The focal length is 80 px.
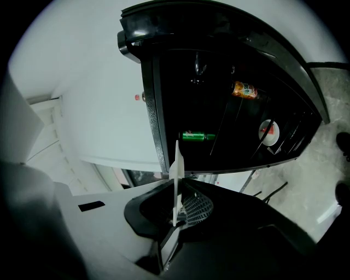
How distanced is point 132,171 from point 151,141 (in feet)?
3.087

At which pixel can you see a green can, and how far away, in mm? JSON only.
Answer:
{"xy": [198, 136], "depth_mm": 348}

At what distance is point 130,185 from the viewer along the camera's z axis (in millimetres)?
1290

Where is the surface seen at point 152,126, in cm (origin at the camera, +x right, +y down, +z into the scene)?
(-5.7, -2.8, 17.3)

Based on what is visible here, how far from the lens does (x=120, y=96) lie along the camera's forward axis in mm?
437

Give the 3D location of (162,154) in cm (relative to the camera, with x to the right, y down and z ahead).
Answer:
(-4.5, 4.4, 22.9)

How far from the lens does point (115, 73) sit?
35.7 centimetres

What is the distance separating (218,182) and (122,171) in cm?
149.8

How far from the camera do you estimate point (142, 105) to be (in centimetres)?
48.8

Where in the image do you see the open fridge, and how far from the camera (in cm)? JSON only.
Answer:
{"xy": [150, 93], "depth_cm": 13.2}

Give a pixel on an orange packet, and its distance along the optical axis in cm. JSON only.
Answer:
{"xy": [245, 90], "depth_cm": 22.7}

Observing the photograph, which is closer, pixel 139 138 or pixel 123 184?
pixel 139 138

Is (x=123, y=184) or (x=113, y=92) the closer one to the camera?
(x=113, y=92)

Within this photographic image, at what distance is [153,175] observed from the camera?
4.006ft

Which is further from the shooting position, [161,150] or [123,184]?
[123,184]

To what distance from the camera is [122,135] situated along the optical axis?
0.600 m

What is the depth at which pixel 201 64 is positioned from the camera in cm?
12.4

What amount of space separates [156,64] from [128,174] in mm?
1511

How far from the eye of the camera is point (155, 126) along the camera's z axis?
172mm

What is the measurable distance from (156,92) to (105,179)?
1990mm
